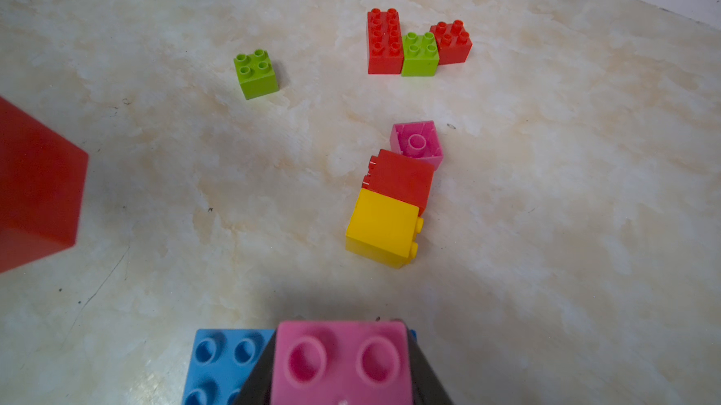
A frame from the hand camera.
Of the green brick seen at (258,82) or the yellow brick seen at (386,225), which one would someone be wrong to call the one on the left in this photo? the yellow brick
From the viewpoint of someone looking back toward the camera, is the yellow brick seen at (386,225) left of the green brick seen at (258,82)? yes
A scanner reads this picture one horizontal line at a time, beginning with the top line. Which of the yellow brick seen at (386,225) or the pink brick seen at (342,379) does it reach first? the yellow brick
